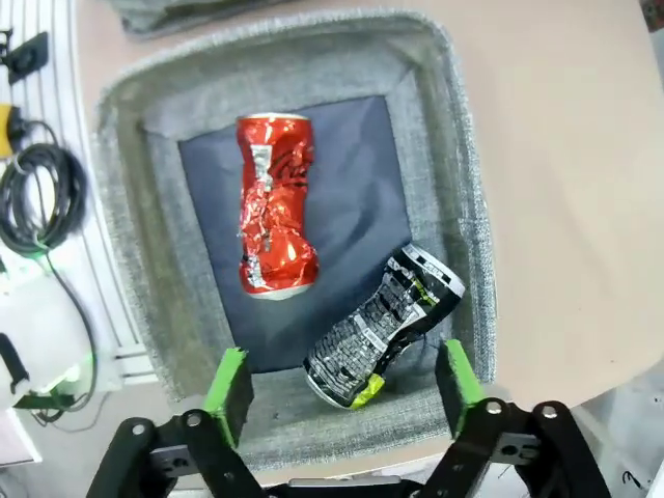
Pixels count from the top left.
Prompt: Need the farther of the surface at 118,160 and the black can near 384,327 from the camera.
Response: The black can near 384,327 is further away.

